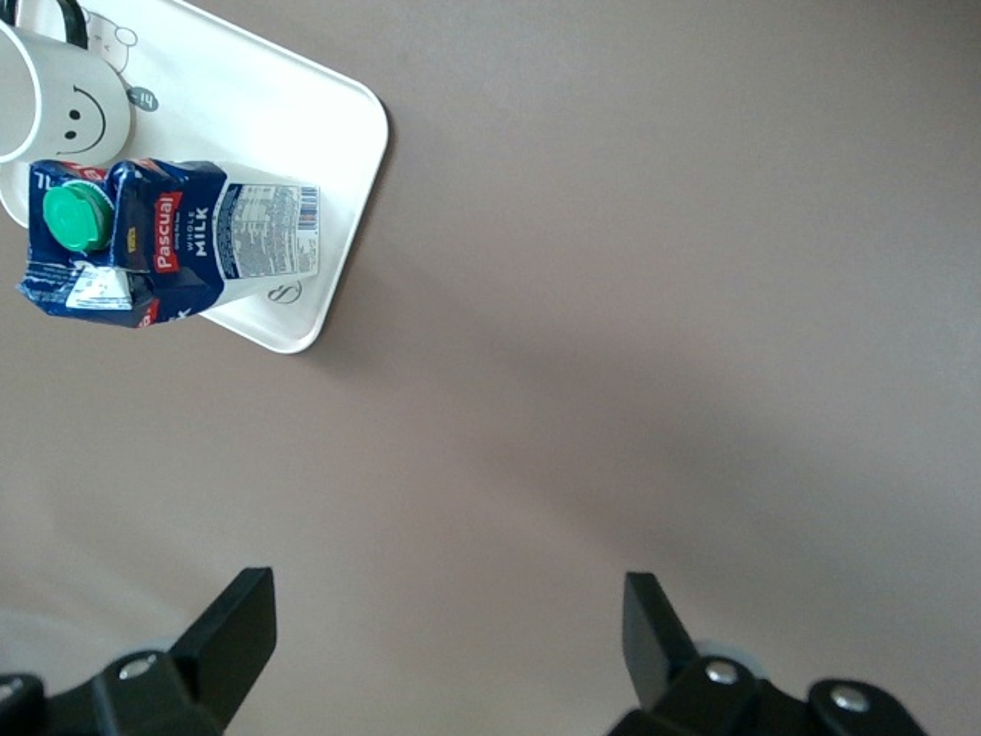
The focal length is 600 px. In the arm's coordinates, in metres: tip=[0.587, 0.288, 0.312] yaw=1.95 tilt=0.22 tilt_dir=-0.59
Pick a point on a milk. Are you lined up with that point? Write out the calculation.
Milk: at (154, 244)
Going straight down, the gripper lands at: (548, 352)
Gap right in the picture ≈ -0.198 m
Gap up in the picture ≈ 0.090 m
Picture right, in the arm's axes = (cos(yaw), sin(yaw)) = (cos(1.95), sin(1.95)) = (-0.370, 0.929)
Picture up, in the arm's axes = (-sin(yaw), cos(yaw)) = (-0.929, -0.370)
Move = gap right × picture right + gap up × picture up = -0.198 × (-0.370, 0.929) + 0.090 × (-0.929, -0.370) = (-0.010, -0.217) m
Goal = tip + move = (0.587, 0.288) + (-0.010, -0.217) = (0.577, 0.071) m
Length of the move = √((-0.010)² + (-0.217)²) = 0.217 m
Lined up (within 0.02 m)? 0.217 ≥ 0.02, so no
